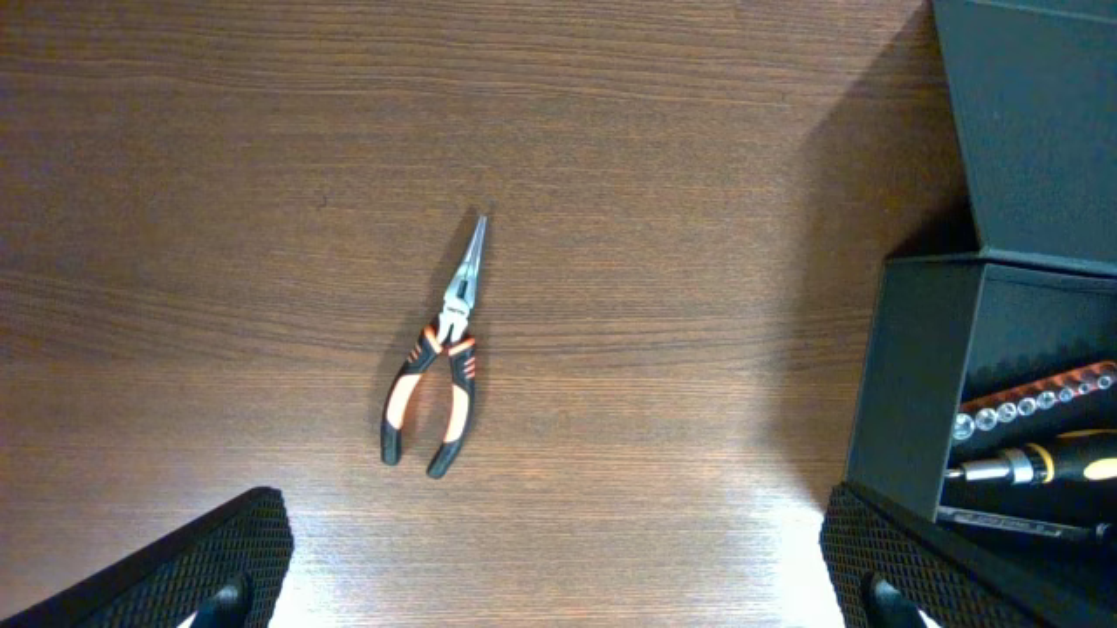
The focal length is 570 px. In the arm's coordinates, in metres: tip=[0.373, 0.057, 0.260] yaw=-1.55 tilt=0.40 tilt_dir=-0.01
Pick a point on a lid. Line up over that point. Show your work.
Lid: pixel (1030, 51)
Spot straight below the gripper: (552, 343)
Error right in the picture ~ 0.288 m
Error up in the picture ~ 0.181 m
Picture right, in the arm's axes = (cos(yaw), sin(yaw)) = (cos(-1.55), sin(-1.55)) = (0.021, -1.000)
Picture up, in the arm's axes = (-sin(yaw), cos(yaw)) = (1.000, 0.021)
Move = error right * picture right + error up * picture up = 0.288 * (0.021, -1.000) + 0.181 * (1.000, 0.021) = (0.187, -0.284) m
Target = tip + move = (0.373, 0.057) + (0.187, -0.284) = (0.560, -0.227) m
Distance to move = sqrt(0.187**2 + (-0.284)**2) = 0.340 m
Lined up already (within 0.02 m)? 0.340 >= 0.02, so no
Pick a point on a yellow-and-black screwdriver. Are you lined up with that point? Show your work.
Yellow-and-black screwdriver: pixel (1075, 459)
Spot straight below the gripper: (552, 343)
Error right in the picture ~ 0.329 m
Error up in the picture ~ -0.070 m
Picture right, in the arm's axes = (cos(yaw), sin(yaw)) = (cos(-1.55), sin(-1.55)) = (0.021, -1.000)
Picture up, in the arm's axes = (-sin(yaw), cos(yaw)) = (1.000, 0.021)
Move = error right * picture right + error up * picture up = 0.329 * (0.021, -1.000) + (-0.070) * (1.000, 0.021) = (-0.063, -0.330) m
Target = tip + move = (0.373, 0.057) + (-0.063, -0.330) = (0.310, -0.273) m
Distance to move = sqrt((-0.063)**2 + (-0.330)**2) = 0.336 m
Lined up (within 0.02 m)? 0.336 >= 0.02, so no
